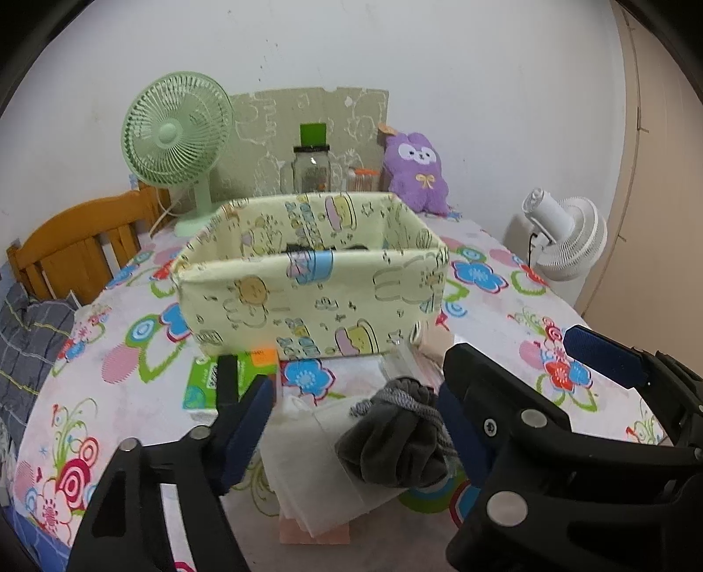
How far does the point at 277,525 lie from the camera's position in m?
0.117

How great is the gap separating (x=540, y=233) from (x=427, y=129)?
1.398 feet

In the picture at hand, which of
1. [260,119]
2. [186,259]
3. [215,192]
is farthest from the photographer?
[215,192]

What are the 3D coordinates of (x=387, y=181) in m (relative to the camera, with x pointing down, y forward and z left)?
(-0.298, 0.587, -0.078)

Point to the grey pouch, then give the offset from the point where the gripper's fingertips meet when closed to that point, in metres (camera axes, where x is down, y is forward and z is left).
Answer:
(396, 445), offset (0.029, -0.018, -0.020)

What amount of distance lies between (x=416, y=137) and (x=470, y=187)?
23.5cm

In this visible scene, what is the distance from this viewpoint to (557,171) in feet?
2.157

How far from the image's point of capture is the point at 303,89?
1.514 feet

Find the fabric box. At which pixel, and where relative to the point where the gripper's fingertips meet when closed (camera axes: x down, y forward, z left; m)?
[308, 282], offset (-0.051, 0.038, 0.029)

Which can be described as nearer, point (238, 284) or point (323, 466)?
point (323, 466)

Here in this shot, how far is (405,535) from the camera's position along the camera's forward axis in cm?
11.4

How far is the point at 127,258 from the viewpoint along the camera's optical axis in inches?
22.30

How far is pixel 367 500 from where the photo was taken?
0.379 feet

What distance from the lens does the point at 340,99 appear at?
1.614 ft

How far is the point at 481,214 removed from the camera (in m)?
0.732

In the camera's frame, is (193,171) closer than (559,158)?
Yes

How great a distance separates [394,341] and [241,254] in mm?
199

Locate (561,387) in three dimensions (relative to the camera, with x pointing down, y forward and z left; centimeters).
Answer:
(7.5, 19.1, -19.4)

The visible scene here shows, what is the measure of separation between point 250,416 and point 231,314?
109mm
